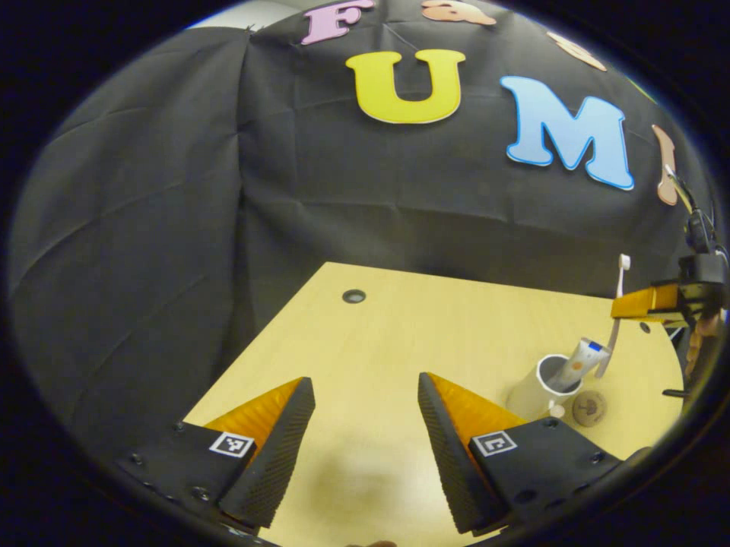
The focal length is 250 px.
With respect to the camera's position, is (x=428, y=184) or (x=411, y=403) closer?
(x=411, y=403)

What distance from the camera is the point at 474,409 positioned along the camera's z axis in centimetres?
9.0

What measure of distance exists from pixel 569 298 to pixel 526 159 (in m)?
0.460

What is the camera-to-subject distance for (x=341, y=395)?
1.075 feet

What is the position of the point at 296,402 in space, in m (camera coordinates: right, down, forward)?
(-0.036, 0.075, 0.105)

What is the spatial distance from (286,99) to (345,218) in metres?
0.543

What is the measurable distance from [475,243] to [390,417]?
52.1cm

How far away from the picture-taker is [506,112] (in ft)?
1.353

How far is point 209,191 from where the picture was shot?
0.669m

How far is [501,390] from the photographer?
31.3 cm

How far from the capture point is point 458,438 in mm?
70

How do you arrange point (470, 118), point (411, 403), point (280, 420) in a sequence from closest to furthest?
point (280, 420) → point (411, 403) → point (470, 118)

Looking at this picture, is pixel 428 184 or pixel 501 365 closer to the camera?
pixel 501 365

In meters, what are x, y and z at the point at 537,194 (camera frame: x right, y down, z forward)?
(0.447, -0.234, 0.483)

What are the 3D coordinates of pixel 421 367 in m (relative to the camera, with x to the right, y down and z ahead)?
(0.096, 0.181, 0.378)

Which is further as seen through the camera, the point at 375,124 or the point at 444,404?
the point at 375,124

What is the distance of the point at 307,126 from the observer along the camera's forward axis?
617 mm

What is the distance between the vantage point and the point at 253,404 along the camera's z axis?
95 millimetres

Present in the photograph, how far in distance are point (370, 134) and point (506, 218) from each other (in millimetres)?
449

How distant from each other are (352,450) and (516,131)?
32.22 inches

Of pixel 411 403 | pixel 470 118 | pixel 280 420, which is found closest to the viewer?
pixel 280 420

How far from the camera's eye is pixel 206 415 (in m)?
0.255

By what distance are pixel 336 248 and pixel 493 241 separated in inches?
18.45
